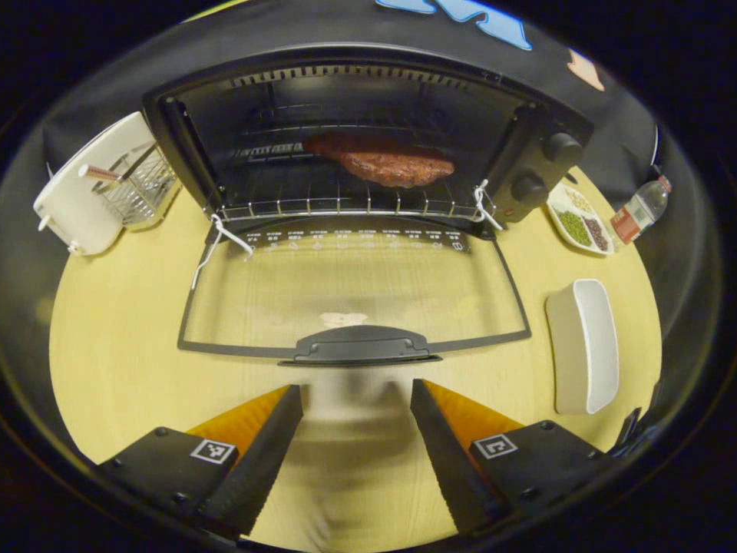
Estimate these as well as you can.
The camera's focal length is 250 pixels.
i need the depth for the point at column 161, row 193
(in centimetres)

That's 21.9 cm.

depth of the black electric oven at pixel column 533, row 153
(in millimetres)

Close to 143 mm.

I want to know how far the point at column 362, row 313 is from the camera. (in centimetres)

About 19.7 cm.

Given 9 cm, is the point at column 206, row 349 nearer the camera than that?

No

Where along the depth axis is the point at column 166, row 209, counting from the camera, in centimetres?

Roughly 24.5 cm.

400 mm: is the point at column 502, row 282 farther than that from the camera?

No

